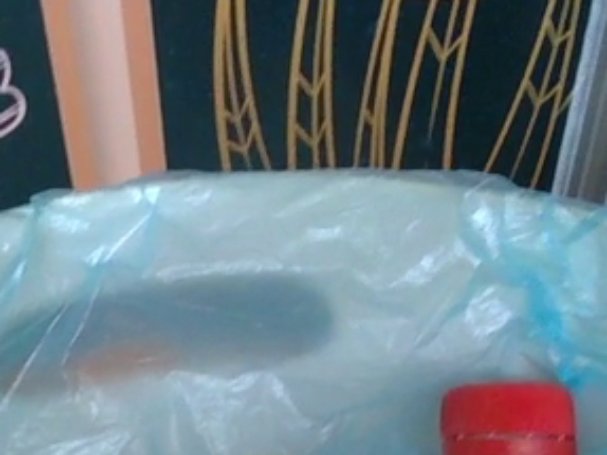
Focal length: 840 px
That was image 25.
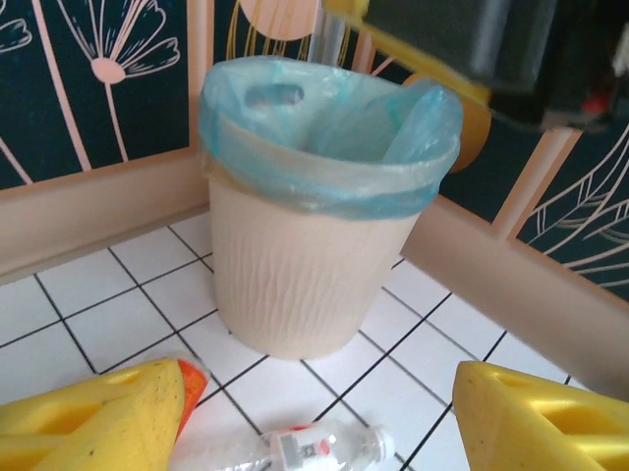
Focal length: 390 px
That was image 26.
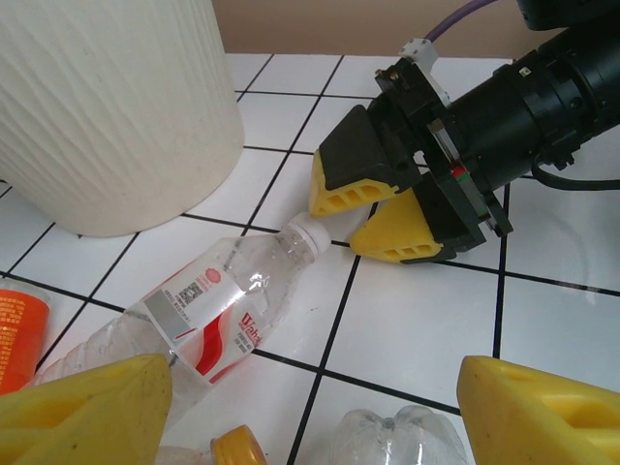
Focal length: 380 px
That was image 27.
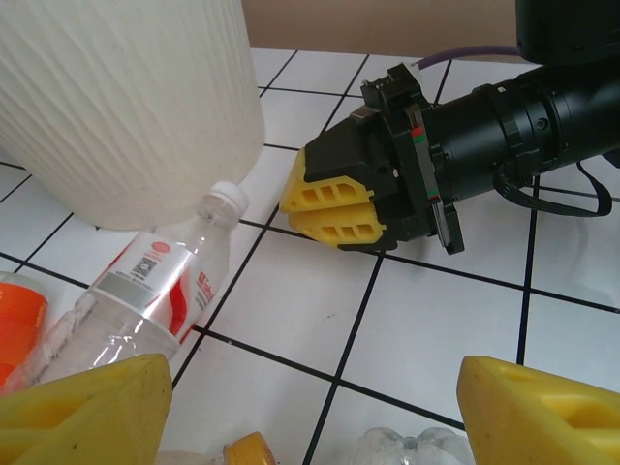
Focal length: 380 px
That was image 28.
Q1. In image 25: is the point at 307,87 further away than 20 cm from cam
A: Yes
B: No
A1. A

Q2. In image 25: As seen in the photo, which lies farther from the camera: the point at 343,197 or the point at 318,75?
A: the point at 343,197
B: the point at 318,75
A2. B

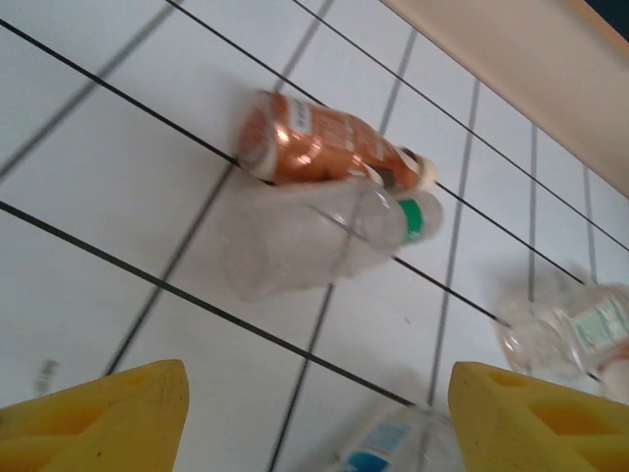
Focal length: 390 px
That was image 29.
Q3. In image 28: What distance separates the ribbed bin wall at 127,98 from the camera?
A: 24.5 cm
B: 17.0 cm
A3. A

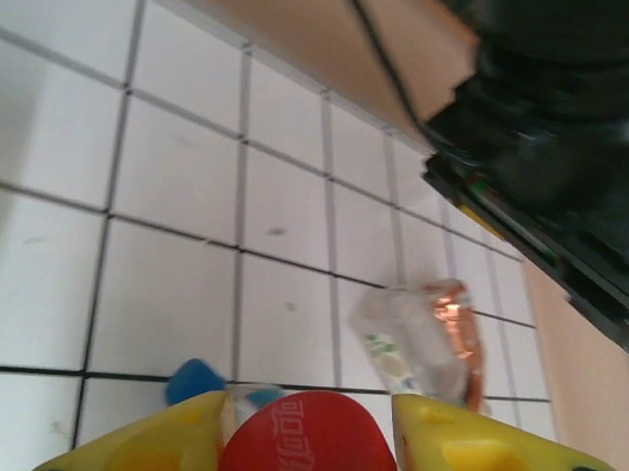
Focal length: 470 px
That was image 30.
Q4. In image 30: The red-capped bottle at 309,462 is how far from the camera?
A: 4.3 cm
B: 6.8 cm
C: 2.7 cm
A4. B

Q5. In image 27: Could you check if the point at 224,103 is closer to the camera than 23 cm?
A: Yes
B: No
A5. B

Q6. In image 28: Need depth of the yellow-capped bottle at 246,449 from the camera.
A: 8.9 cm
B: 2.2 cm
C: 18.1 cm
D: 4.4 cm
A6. C

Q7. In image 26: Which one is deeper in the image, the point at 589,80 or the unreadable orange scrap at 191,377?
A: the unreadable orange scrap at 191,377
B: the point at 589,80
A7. A

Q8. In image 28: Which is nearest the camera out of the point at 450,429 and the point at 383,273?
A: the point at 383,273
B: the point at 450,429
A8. B

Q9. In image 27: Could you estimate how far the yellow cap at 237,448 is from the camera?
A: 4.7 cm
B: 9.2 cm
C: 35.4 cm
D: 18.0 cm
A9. D

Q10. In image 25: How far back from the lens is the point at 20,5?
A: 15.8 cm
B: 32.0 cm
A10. B

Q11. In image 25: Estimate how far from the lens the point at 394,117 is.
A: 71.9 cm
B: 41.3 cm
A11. B

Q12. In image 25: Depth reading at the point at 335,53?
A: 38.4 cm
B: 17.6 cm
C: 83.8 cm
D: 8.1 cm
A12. A

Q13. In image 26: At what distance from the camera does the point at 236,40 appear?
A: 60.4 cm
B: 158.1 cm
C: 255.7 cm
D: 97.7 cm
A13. A

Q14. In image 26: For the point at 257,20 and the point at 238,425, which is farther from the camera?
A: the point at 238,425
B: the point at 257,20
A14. B

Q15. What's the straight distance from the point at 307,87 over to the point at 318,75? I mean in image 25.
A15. 0.7 cm.

